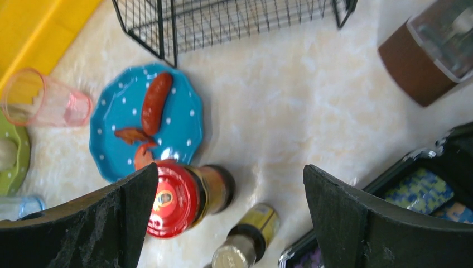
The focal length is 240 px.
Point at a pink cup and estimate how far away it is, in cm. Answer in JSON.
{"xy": [27, 108], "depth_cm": 37.4}
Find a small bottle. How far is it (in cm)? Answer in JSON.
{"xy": [240, 252], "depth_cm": 17.3}
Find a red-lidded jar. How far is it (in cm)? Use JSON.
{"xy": [196, 189], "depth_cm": 20.9}
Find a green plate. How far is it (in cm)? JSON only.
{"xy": [12, 176], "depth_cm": 43.7}
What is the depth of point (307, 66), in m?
0.328
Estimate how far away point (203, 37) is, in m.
0.375
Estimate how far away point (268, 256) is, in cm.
31.1
